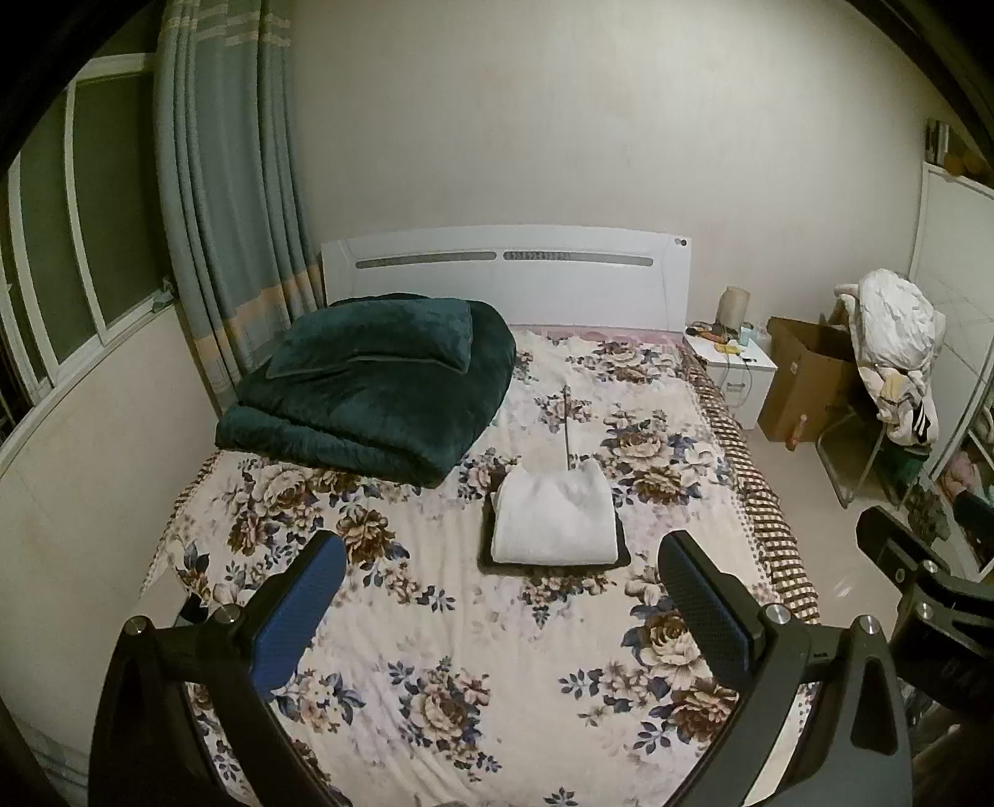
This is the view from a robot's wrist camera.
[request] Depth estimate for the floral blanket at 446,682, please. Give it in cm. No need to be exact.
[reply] Looks like 55 cm.
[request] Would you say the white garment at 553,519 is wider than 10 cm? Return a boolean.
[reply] True
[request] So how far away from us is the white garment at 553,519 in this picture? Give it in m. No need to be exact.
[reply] Roughly 0.73 m from the viewpoint.
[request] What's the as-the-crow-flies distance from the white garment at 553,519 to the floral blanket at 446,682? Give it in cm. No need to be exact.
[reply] Estimated: 38 cm.
